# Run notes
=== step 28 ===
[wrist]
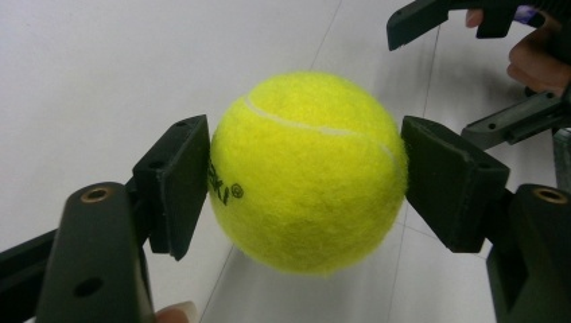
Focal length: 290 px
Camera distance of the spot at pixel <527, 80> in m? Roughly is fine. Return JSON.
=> {"value_m": 0.21}
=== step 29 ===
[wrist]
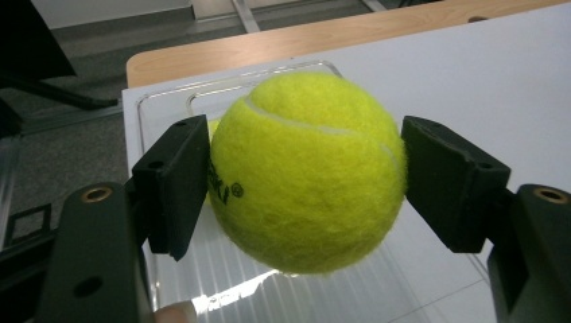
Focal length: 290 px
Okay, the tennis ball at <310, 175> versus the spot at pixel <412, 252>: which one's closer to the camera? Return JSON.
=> {"value": "tennis ball at <310, 175>"}
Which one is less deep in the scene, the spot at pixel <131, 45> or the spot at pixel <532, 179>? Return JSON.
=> {"value": "spot at pixel <532, 179>"}
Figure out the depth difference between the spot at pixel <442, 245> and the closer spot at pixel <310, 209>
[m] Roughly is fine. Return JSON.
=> {"value_m": 0.16}
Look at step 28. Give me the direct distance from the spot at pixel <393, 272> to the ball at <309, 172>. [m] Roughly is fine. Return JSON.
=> {"value_m": 0.13}
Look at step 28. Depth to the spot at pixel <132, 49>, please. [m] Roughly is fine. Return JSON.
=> {"value_m": 0.20}
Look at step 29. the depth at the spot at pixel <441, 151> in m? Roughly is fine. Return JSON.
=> {"value_m": 0.08}
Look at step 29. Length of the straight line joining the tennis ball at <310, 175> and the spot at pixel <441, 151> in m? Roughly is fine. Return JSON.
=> {"value_m": 0.04}
